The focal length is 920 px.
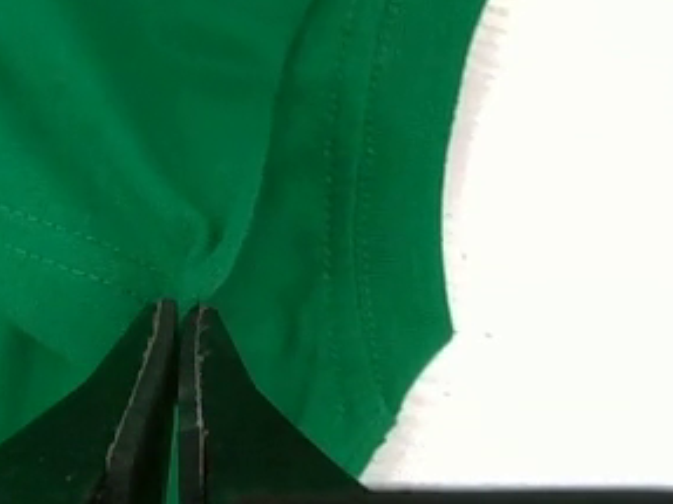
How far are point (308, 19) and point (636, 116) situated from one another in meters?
0.068

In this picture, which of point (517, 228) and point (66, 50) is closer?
point (66, 50)

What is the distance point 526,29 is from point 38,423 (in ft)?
0.427

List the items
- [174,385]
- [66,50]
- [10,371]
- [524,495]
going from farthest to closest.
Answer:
[10,371]
[66,50]
[174,385]
[524,495]

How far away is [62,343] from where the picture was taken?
18.7 centimetres

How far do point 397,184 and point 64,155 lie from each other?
2.63 inches

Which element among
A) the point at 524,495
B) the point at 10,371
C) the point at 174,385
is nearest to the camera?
the point at 524,495

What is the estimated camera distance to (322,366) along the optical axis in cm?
19.4

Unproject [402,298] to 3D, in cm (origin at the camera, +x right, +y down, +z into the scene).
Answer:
(1.3, 1.0, 19.3)

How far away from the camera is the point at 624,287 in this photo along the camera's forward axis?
19.9 centimetres

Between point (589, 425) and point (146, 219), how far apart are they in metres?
0.105

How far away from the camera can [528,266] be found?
0.648 ft

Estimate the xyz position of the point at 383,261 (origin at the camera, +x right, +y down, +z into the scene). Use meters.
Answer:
(0.009, 0.002, 0.191)

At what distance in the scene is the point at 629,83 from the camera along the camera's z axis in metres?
0.189

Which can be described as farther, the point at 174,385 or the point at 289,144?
the point at 289,144

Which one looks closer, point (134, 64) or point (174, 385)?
point (174, 385)

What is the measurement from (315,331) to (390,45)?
2.37 inches

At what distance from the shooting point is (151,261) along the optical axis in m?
0.180

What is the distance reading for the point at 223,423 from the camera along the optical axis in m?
0.096

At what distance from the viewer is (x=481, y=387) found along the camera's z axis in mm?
204

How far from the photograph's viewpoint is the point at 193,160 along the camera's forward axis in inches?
7.08

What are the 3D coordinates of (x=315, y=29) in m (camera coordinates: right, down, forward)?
(-0.004, -0.043, 0.179)

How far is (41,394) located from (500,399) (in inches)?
3.93
